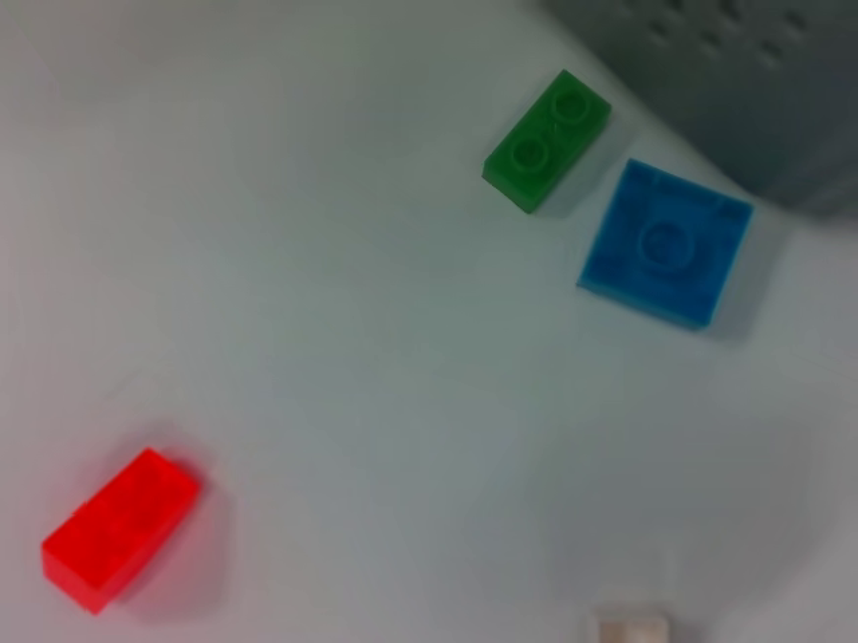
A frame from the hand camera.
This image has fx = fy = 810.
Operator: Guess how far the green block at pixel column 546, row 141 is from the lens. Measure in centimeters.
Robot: Somewhere near 20.3 centimeters.
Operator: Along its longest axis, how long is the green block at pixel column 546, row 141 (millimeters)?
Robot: My estimate is 33 millimeters.
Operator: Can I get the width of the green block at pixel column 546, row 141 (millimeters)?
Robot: Somewhere near 18 millimeters.
